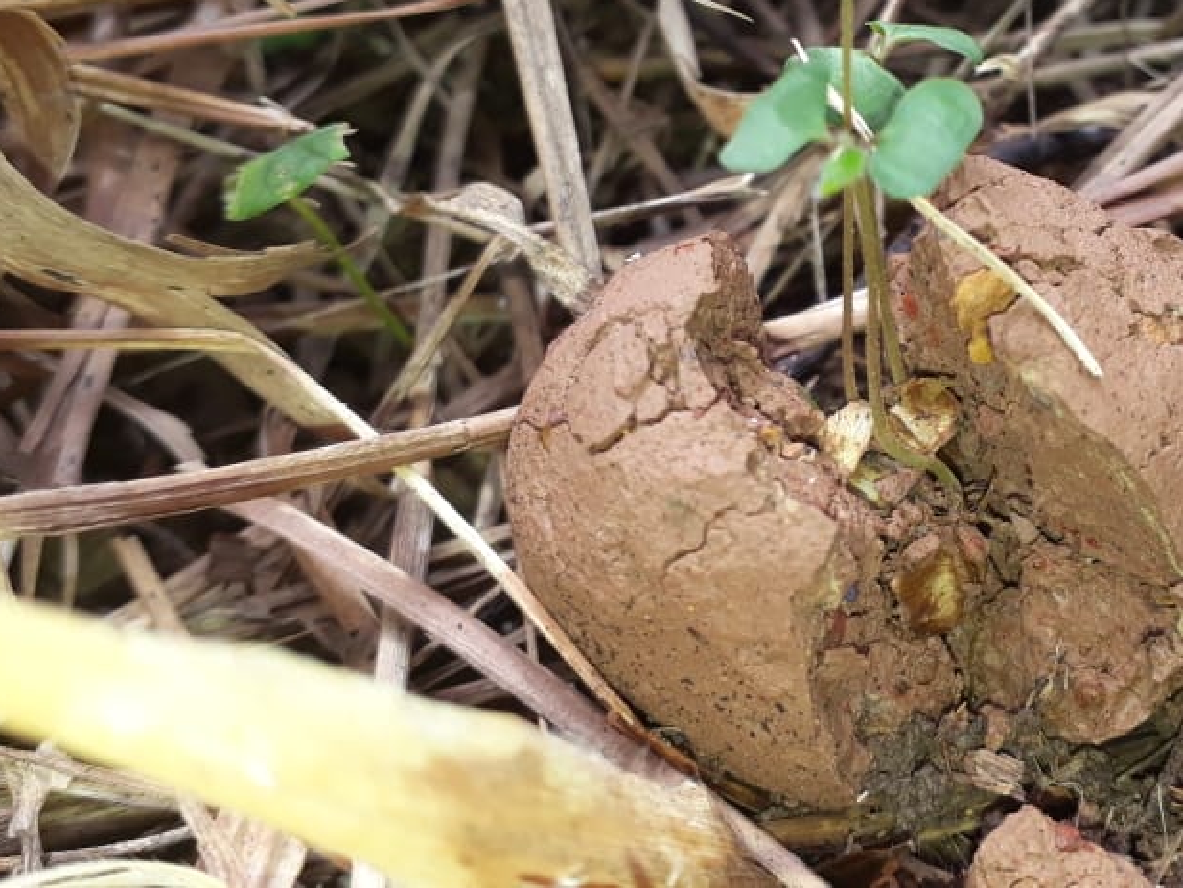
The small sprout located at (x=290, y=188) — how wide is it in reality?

1.0 cm

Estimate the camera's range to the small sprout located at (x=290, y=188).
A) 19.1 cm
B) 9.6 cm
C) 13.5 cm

C

